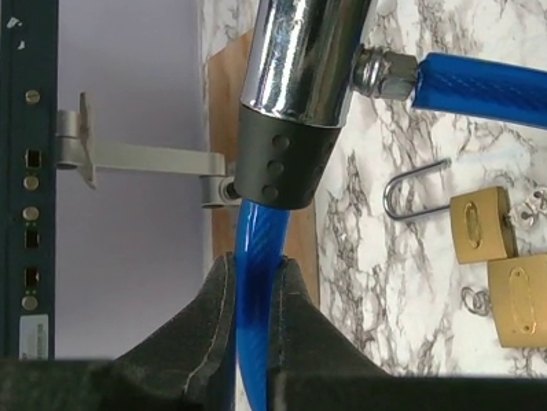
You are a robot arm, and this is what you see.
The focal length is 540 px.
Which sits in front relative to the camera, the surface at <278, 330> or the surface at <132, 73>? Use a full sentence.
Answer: Depth-wise, of the surface at <278, 330> and the surface at <132, 73>, the nearer is the surface at <278, 330>.
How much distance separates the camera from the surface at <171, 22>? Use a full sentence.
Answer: By my estimate, the surface at <171, 22> is 86.1 cm from the camera.
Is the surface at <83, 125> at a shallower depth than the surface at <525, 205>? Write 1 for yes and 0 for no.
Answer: 0
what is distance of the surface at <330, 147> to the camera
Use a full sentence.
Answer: The surface at <330, 147> lies at roughly 12.2 cm from the camera.
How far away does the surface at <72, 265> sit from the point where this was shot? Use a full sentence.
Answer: Measured from the camera, the surface at <72, 265> is 71.9 cm away.
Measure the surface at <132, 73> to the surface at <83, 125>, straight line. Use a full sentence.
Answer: The surface at <132, 73> and the surface at <83, 125> are 27.6 cm apart.
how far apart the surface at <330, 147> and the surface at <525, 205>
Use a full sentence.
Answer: Going straight from the surface at <330, 147> to the surface at <525, 205> covers 33.7 cm.
